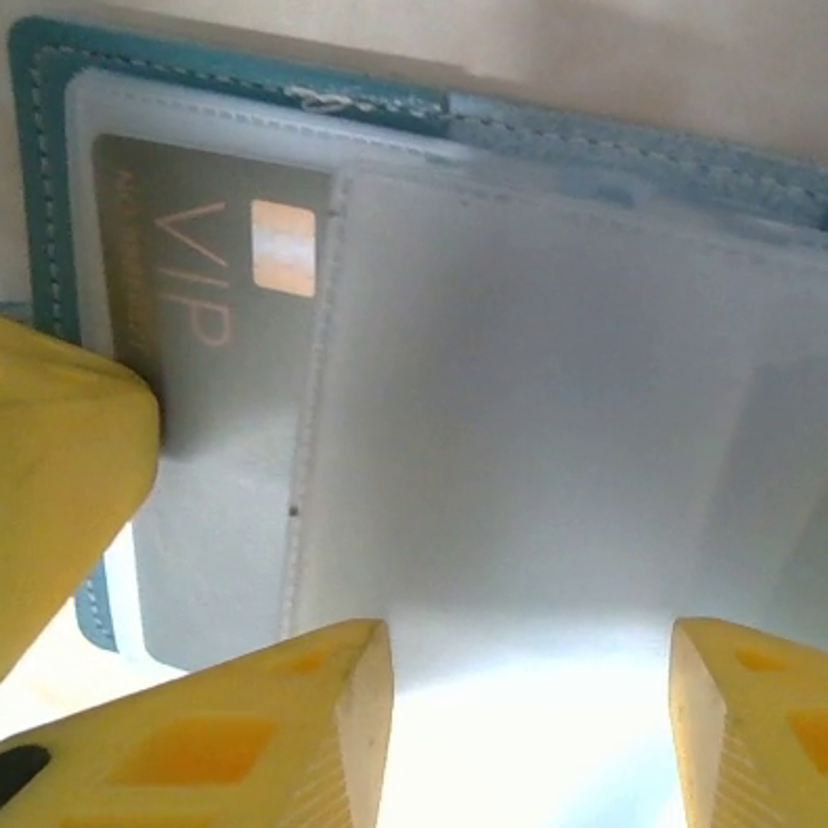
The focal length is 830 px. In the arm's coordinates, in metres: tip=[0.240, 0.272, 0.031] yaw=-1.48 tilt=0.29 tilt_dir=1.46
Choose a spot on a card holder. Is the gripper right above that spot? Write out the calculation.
Card holder: at (47, 110)
Going straight down, the gripper lands at: (574, 550)
Gap right in the picture ≈ -0.070 m
Gap up in the picture ≈ 0.057 m
Picture right, in the arm's axes = (cos(yaw), sin(yaw)) = (cos(-1.48), sin(-1.48)) = (0.091, -0.996)
Picture up, in the arm's axes = (-sin(yaw), cos(yaw)) = (0.996, 0.091)
Move = gap right × picture right + gap up × picture up = -0.070 × (0.091, -0.996) + 0.057 × (0.996, 0.091) = (0.050, 0.075) m
Goal = tip + move = (0.240, 0.272) + (0.050, 0.075) = (0.290, 0.347) m
Distance to move = √(0.050² + 0.075²) = 0.090 m
Lined up (within 0.02 m)? 0.090 ≥ 0.02, so no
